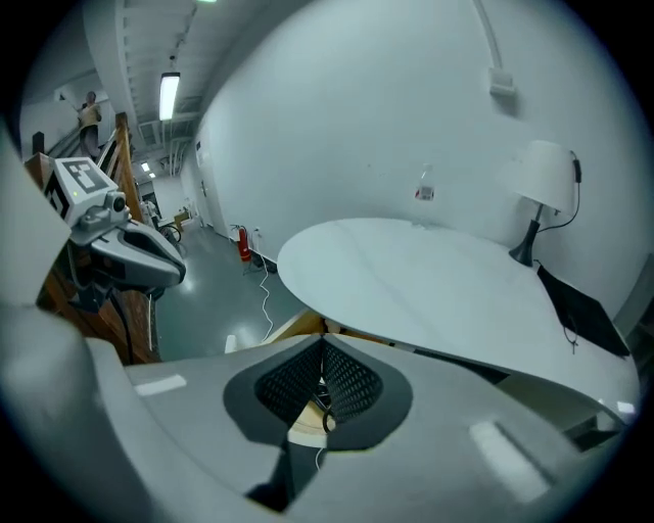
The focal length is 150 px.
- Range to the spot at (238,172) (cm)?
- approx. 144.6 centimeters
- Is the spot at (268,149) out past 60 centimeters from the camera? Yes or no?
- yes
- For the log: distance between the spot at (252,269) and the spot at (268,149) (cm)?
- approx. 124.7 centimeters
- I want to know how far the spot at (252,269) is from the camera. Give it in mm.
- approx. 1693 millimeters
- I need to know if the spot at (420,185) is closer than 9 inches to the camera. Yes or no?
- no
